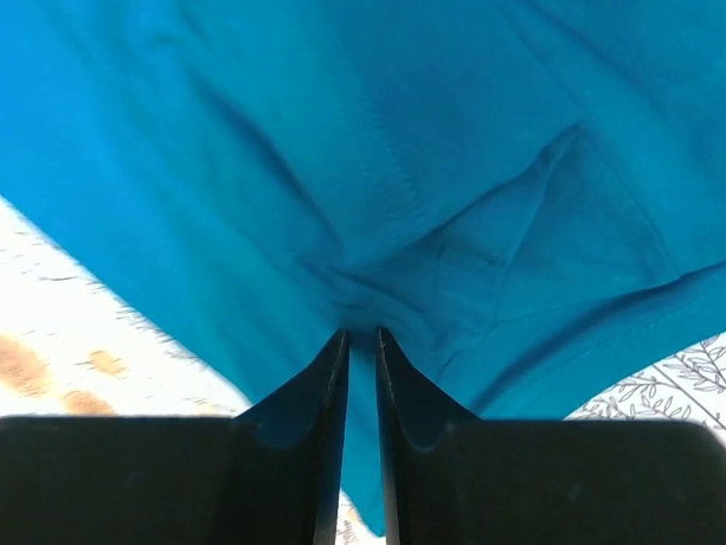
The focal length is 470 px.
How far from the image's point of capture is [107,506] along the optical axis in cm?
3.0

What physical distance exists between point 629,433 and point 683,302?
4.97 inches

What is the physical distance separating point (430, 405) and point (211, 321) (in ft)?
0.361

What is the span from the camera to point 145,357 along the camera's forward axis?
196 millimetres

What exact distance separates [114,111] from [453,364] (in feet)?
0.443

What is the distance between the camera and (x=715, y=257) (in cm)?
12.6

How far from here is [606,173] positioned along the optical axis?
0.122 meters

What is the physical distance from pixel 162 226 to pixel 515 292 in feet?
0.386

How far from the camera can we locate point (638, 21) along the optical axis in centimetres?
10.3

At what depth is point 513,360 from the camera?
160 millimetres

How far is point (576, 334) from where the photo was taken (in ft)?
0.490

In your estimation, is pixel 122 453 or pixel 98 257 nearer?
pixel 122 453

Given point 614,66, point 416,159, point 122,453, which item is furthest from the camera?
point 416,159

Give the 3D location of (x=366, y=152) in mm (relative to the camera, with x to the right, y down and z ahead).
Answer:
(1, -34, 131)

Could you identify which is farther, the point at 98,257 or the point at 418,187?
the point at 98,257

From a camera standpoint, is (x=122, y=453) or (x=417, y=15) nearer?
(x=122, y=453)

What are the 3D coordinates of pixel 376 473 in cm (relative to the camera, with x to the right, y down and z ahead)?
(0.5, 8.4, 19.3)

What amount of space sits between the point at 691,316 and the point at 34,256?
9.10 inches

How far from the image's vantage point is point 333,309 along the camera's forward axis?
0.510ft

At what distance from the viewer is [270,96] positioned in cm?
12.4

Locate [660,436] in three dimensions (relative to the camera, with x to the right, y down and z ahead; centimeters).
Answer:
(2.1, 1.2, 3.3)

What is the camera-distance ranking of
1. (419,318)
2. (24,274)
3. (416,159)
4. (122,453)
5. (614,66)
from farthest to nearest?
(24,274) → (419,318) → (416,159) → (614,66) → (122,453)
